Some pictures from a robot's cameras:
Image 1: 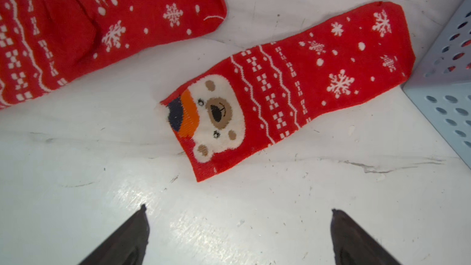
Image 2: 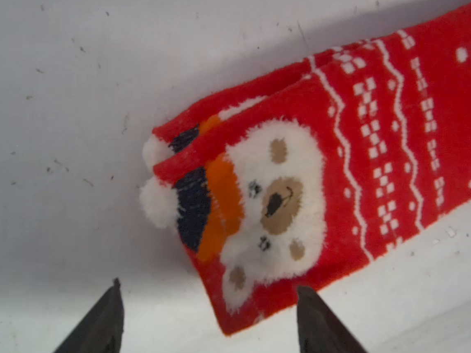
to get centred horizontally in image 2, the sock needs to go left.
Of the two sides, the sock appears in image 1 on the left.
